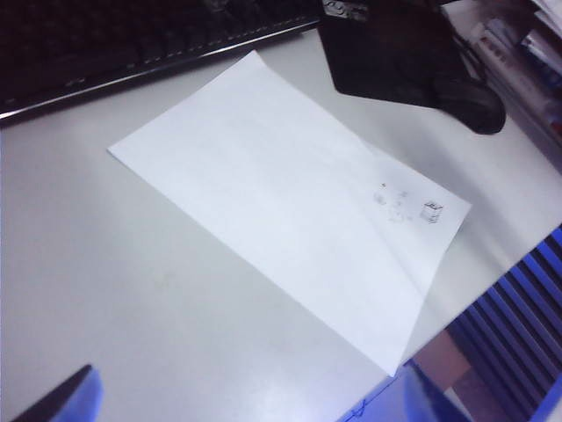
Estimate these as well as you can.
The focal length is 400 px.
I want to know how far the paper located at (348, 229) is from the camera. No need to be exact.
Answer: 15 inches
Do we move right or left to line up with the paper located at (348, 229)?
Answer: right
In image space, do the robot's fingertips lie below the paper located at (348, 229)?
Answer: yes
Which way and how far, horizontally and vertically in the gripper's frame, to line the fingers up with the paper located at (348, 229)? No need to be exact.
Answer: right by 2 inches; down by 5 inches
